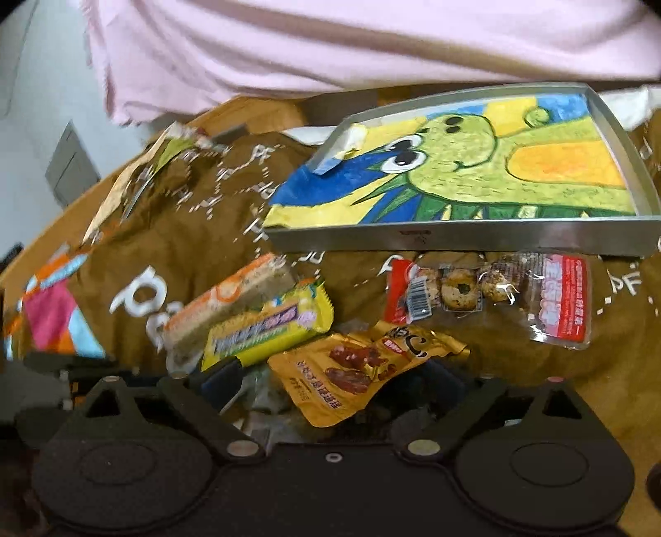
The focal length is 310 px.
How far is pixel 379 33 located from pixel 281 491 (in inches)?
17.39

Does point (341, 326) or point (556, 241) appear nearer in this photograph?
point (556, 241)

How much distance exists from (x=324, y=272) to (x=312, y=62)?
1.083 feet

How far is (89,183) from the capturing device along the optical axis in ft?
3.406

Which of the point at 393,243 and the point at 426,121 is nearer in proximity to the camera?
the point at 393,243

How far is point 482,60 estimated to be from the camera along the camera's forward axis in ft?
0.892

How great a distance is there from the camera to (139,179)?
1.371 ft

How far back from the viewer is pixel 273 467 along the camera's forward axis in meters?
0.051

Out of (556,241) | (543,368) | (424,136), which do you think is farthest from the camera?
(424,136)

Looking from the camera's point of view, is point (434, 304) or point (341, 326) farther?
point (341, 326)

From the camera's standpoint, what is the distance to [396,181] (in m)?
0.312

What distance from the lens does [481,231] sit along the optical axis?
7.43 inches

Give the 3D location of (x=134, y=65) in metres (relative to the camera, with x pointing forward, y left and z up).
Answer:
(0.454, 0.455, 0.501)

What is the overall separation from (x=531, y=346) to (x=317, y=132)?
1.421ft

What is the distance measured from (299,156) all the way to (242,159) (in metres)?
0.091

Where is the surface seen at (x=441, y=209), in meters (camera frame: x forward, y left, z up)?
(0.254, -0.093, 0.066)

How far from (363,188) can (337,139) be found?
12.2 centimetres

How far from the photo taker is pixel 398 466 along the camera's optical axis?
5.2 centimetres

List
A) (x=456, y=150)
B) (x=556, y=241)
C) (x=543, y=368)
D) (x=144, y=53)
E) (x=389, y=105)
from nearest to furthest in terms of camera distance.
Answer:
(x=543, y=368)
(x=556, y=241)
(x=456, y=150)
(x=389, y=105)
(x=144, y=53)

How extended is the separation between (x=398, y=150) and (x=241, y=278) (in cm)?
24.2

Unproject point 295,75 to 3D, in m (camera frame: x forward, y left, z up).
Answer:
(0.400, 0.061, 0.327)

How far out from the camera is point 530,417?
61 millimetres

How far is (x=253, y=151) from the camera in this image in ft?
1.406
